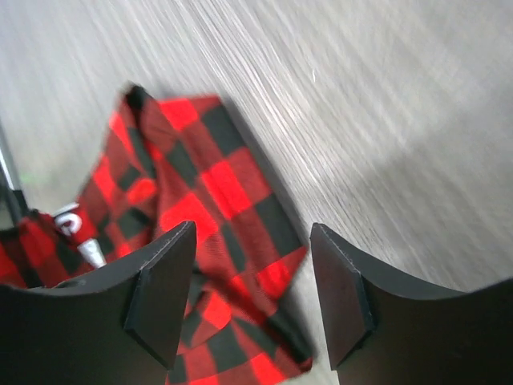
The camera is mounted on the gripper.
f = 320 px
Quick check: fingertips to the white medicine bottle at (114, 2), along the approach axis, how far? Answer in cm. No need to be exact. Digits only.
white medicine bottle not found

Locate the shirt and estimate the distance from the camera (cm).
(208, 192), 23 cm

